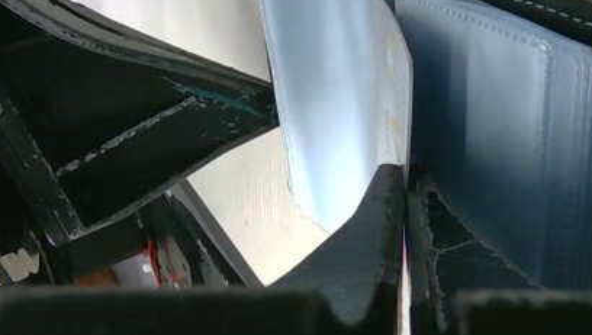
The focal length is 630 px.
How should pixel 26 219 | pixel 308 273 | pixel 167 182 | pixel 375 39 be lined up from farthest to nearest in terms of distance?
1. pixel 167 182
2. pixel 26 219
3. pixel 375 39
4. pixel 308 273

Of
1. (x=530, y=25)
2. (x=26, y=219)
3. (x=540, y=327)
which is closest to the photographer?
(x=540, y=327)

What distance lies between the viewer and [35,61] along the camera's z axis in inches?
7.51

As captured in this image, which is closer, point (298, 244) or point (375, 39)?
point (375, 39)

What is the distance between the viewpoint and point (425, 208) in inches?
4.32

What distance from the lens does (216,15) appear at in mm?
275

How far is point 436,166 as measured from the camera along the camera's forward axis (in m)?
0.15

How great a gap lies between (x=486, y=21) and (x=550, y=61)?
0.02 m

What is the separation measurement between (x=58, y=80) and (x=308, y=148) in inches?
2.99

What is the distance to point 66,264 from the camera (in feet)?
1.55

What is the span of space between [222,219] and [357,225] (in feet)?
0.89

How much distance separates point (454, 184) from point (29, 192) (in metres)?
0.12

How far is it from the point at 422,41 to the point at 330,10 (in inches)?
1.64

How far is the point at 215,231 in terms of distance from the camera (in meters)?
0.38

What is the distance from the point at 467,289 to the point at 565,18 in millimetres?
58

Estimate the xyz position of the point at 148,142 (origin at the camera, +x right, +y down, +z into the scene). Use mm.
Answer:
(-47, -9, 216)

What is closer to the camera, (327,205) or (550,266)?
(550,266)

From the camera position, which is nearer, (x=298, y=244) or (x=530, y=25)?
(x=530, y=25)

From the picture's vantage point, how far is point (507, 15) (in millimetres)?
116

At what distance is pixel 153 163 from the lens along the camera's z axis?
0.723 ft

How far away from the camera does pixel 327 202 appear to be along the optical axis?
0.21 meters

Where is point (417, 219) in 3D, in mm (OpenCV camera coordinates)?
(20, 9, 104)

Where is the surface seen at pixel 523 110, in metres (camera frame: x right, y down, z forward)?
(0.045, -0.011, 0.118)
